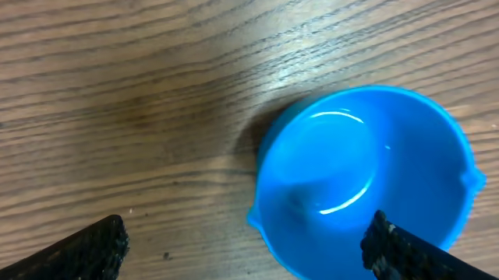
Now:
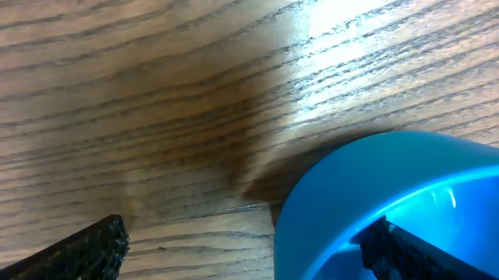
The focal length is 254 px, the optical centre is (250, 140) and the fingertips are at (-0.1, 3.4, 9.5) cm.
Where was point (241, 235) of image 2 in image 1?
[234, 172]
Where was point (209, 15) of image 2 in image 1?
[214, 17]
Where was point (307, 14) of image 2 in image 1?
[276, 18]
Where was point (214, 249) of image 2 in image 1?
[214, 183]
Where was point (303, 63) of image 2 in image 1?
[274, 49]
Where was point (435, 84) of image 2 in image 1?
[359, 64]
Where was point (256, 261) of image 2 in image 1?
[244, 193]
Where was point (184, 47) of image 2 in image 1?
[197, 37]
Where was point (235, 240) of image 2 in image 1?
[229, 176]
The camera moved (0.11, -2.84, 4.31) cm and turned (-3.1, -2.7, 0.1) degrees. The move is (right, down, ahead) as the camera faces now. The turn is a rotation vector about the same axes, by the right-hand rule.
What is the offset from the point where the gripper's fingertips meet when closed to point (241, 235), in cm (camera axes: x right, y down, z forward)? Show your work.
In image 1: (234, 172)
Lens distortion: small
Corrected for the turn = (234, 172) rotated by (3.1, 2.7, -0.1) degrees = (246, 158)
Disparity in y = 158 − 235 = -77 px
Pixels from centre = 158 − 140 = 18 px
Depth = (focal length × move down − pixels from centre × move ahead) ÷ disparity = (254 × (-2.84) − 18 × 4.31) ÷ (-77) = (-721.36 − 77.58) ÷ (-77) = -798.94 ÷ (-77) = 10.4 cm
Right of the camera = (x − centre x) × depth ÷ focal length = (241 − 250) × 10.4 ÷ 254 = -0.4 cm
Down from the camera = (y − centre y) × depth ÷ focal length = (235 − 140) × 10.4 ÷ 254 = 3.9 cm
From the fingertips = (right, down, depth) − fingertips = (-0.4, 3.9, 10.4) − (-0.1, 3.4, 9.5) = (-0.3, 0.5, 0.9) cm
If I closed now, would that point be between the fingertips? maybe
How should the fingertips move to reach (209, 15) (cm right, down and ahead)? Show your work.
In image 1: (214, 17)
Lens distortion: small
Corrected for the turn = (214, 17) rotated by (3.1, 2.7, -0.1) degrees = (225, 0)
Disparity in x = 225 − 209 = 16 px
Pixels from centre = 225 − 250 = -25 px
Depth = (focal length × move right − pixels from centre × move ahead) ÷ disparity = (254 × 0.11 − (-25) × 4.31) ÷ 16 = (27.94 − (-107.75)) ÷ 16 = 135.69 ÷ 16 = 8.5 cm
Right of the camera = (x − centre x) × depth ÷ focal length = (209 − 250) × 8.5 ÷ 254 = -1.4 cm
Down from the camera = (y − centre y) × depth ÷ focal length = (15 − 140) × 8.5 ÷ 254 = -4.2 cm
From the fingertips = (right, down, depth) − fingertips = (-1.4, -4.2, 8.5) − (-0.1, 3.4, 9.5) = (-1.3, -7.6, -1.0) cm
If I closed now, would that point be between the fingertips? no
